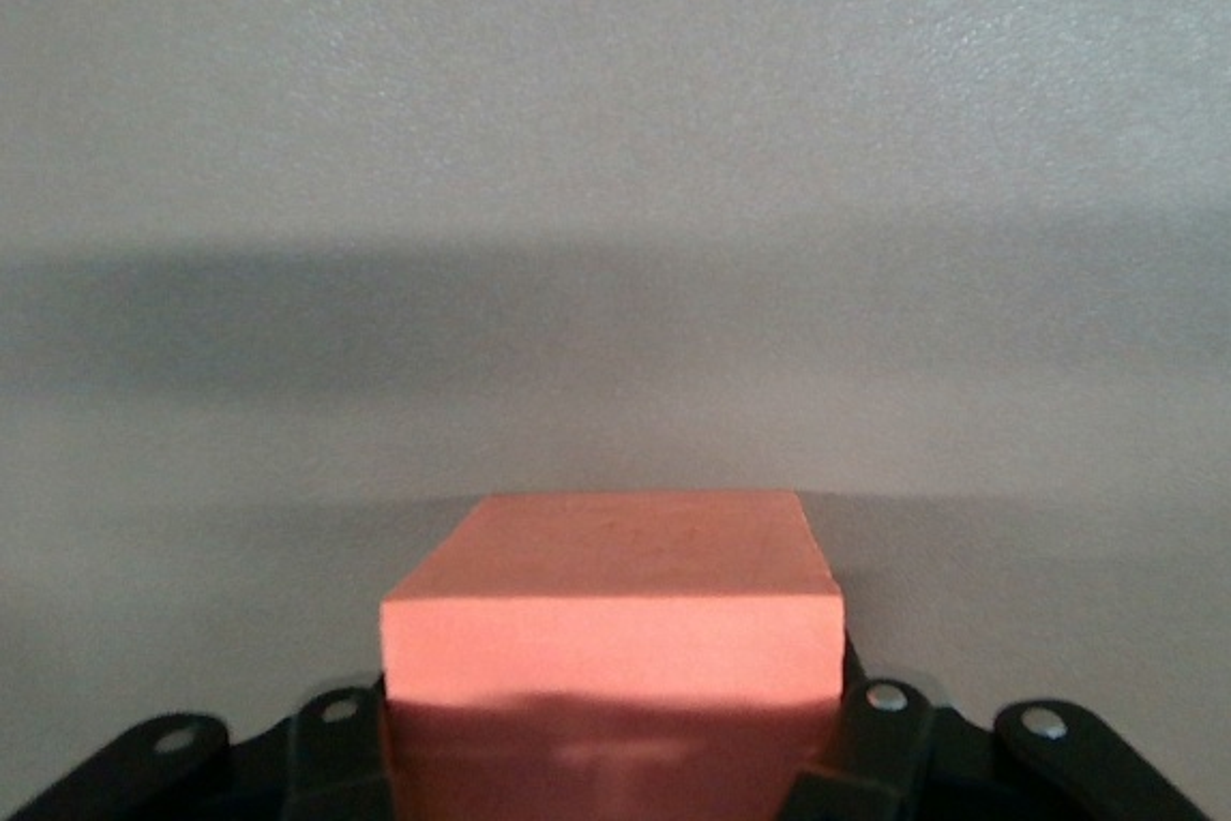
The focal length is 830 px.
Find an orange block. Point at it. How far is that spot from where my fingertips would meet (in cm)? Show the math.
Where the fingertips would meet: pixel (636, 611), depth ≈ 16.4 cm
Orange block: pixel (603, 654), depth ≈ 10.7 cm
Ahead = object depth − fingertip depth = 10.7 − 16.4 = -5.7 cm
Right of the fingertips ≈ -0.1 cm
Down from the fingertips ≈ -1.5 cm
Straight-line distance = √(ahead² + right² + down²) = √((-5.7)² + (-0.1)² + (-1.5)²) = 5.9 cm
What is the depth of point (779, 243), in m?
0.156
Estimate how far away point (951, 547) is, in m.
0.165
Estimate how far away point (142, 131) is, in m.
0.159
